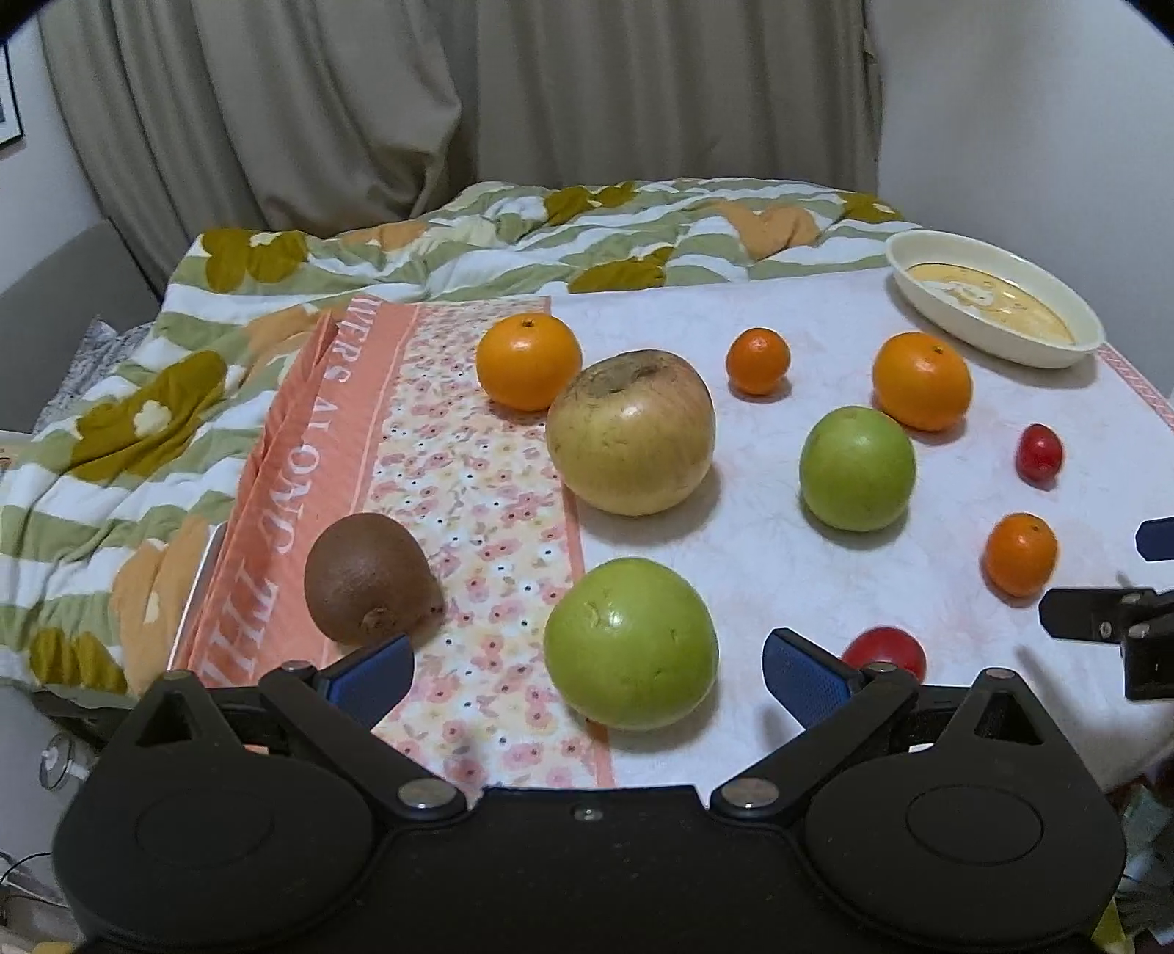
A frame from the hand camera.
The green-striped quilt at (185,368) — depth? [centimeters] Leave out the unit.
73.2
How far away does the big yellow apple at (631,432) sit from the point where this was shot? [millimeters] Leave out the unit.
203
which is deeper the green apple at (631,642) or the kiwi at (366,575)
kiwi
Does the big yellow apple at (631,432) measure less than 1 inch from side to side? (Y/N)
N
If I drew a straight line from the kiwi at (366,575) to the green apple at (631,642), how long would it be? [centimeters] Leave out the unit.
10.6
